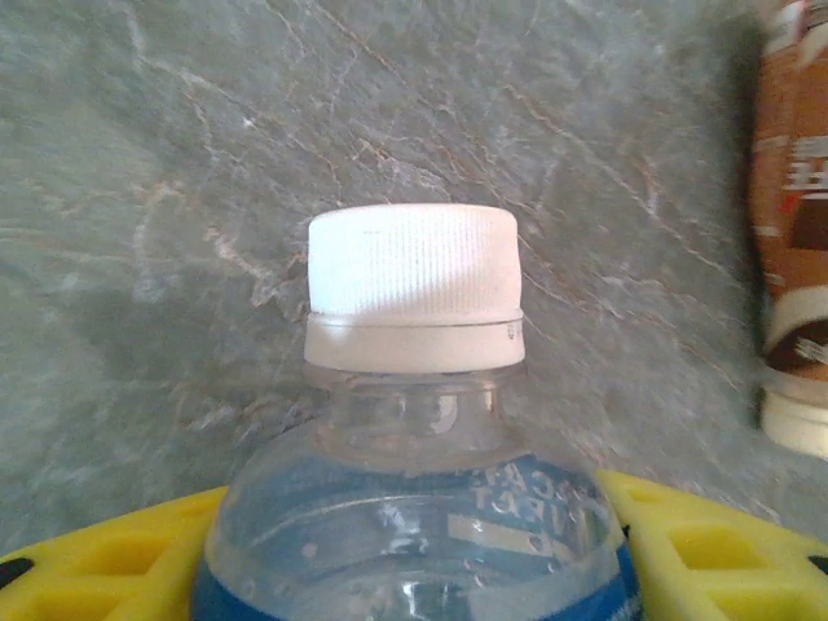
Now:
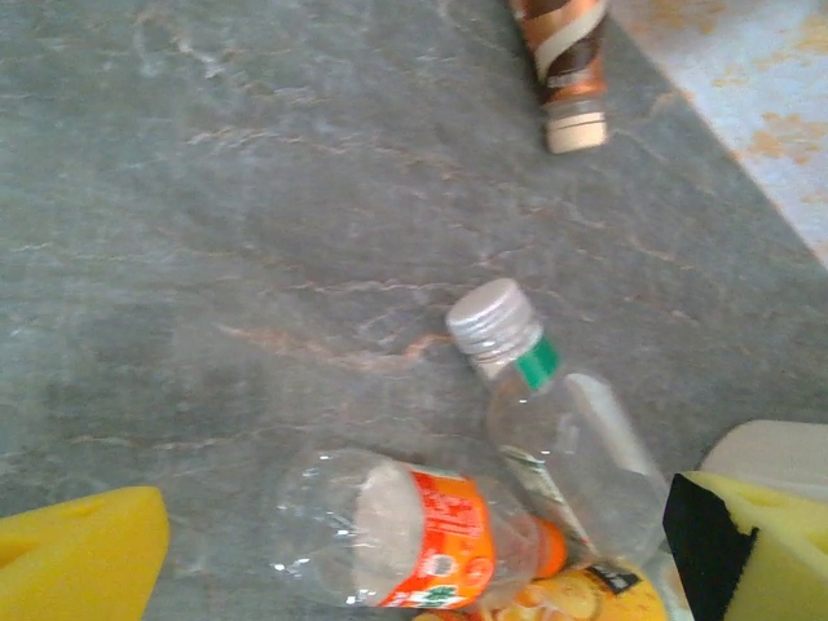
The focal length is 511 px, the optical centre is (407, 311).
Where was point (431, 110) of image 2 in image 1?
[608, 363]
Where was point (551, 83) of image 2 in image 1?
[805, 350]
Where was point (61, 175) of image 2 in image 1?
out of view
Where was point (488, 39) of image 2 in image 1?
[708, 252]
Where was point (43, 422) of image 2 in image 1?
out of view
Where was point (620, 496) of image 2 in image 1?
out of view
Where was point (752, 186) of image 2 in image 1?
out of view
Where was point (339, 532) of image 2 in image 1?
out of view
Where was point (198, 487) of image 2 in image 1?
out of view
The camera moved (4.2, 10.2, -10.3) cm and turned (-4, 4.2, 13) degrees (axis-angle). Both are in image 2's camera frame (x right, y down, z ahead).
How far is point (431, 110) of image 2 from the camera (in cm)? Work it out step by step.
Match in image 1: (608, 363)
Lens distortion: small
Without the rotation = (608, 363) rotated by (4, -4.2, -13) degrees = (568, 286)
Disparity in y = 286 - 110 = 176 px
Pixels from centre = 286 - 311 = -25 px
Depth = (focal length · move down - pixels from centre · move ahead) / disparity = (511 · 10.2 - (-25) · (-10.3)) / 176 = (5212.2 - 257.5) / 176 = 4954.7 / 176 = 28.2 cm
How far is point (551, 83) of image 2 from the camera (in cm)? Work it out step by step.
Match in image 1: (805, 350)
Lens distortion: small
Without the rotation = (805, 350) rotated by (4, -4.2, -13) degrees = (744, 232)
Disparity in x = 744 - 551 = 193 px
Pixels from centre = 744 - 407 = 337 px
Depth = (focal length · move right - pixels from centre · move ahead) / disparity = (511 · 4.2 - 337 · (-10.3)) / 193 = (2146.2 - (-3471.1)) / 193 = 5617.3 / 193 = 29.1 cm
